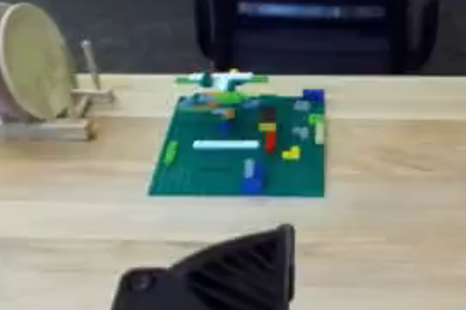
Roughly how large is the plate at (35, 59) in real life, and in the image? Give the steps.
True size ~ 11.0 cm
Edges: (8, 8), (60, 111)
Size in pixels = sqrt((60 - 8)**2 + (111 - 8)**2) = 115 px
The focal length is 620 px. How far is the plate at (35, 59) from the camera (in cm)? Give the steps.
Depth = focal length * true size / size in pixels = 620 * 11.0 / 115 = 59.3 cm
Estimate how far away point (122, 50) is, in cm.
259.4
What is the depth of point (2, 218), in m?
0.549
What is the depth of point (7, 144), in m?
0.629
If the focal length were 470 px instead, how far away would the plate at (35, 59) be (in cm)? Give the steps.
Depth = focal length * true size / size in pixels = 470 * 11.0 / 115 = 45.0 cm
